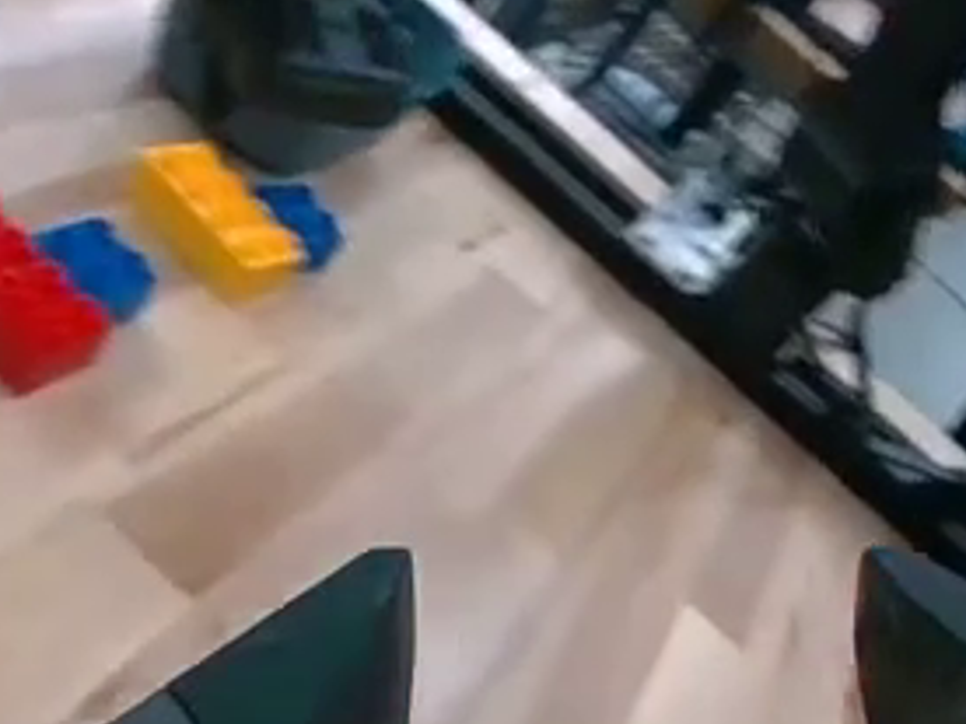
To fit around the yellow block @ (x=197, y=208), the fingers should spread 4 centimeters.
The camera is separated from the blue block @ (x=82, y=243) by 36 centimeters.
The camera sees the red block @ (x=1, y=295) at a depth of 33 centimeters.
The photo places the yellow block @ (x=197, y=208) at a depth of 42 centimeters.
